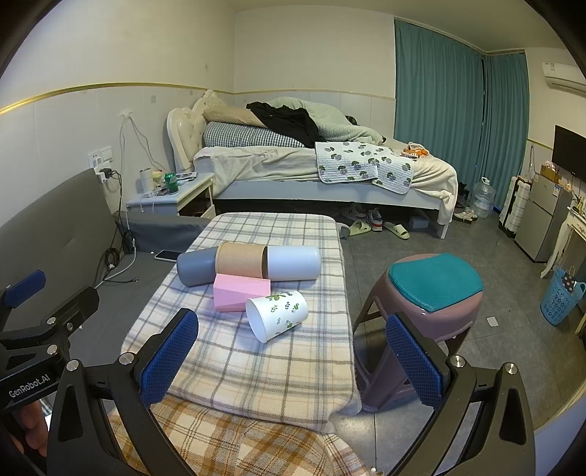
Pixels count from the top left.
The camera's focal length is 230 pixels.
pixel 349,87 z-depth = 2233 mm.
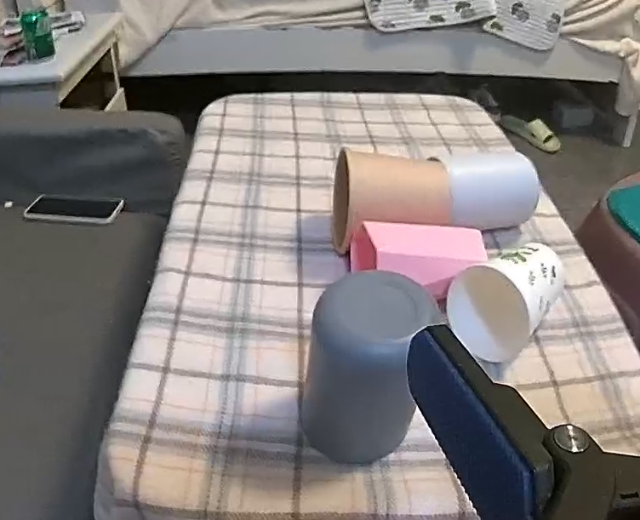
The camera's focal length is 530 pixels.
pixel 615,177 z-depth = 1584 mm.
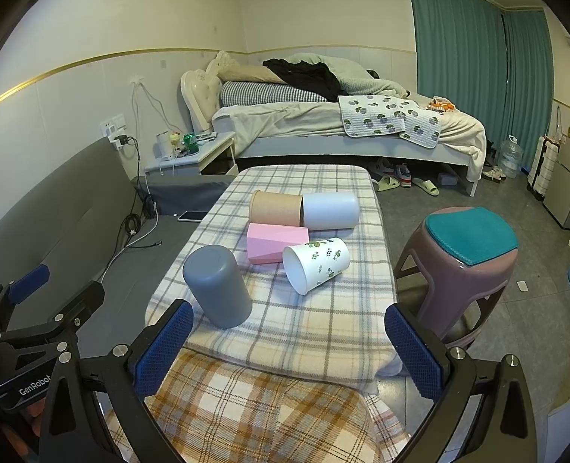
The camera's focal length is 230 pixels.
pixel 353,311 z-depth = 293 mm.
